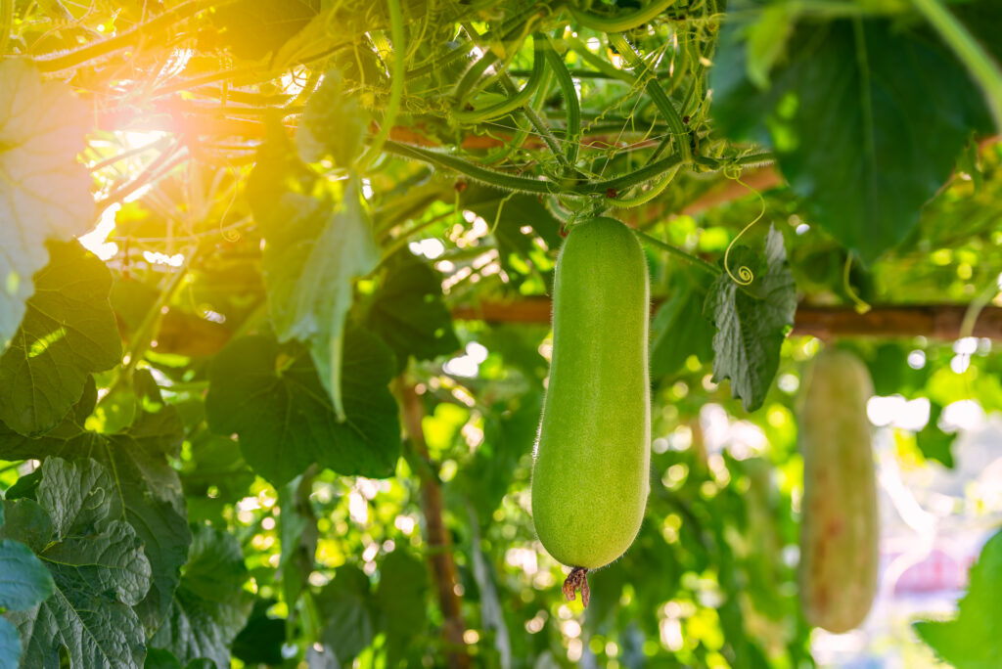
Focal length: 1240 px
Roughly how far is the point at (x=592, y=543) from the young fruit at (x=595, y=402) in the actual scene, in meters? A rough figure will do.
About 0.09 meters.
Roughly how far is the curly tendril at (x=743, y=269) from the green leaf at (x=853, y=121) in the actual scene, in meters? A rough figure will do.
About 0.37 meters.
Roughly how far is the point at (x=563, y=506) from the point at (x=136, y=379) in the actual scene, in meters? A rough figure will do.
About 0.43 meters.
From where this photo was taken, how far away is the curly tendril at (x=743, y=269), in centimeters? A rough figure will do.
About 100 centimeters from the camera.
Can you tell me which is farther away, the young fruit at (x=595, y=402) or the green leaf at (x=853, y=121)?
I think the young fruit.
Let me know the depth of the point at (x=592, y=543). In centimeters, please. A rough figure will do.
About 81 centimeters.
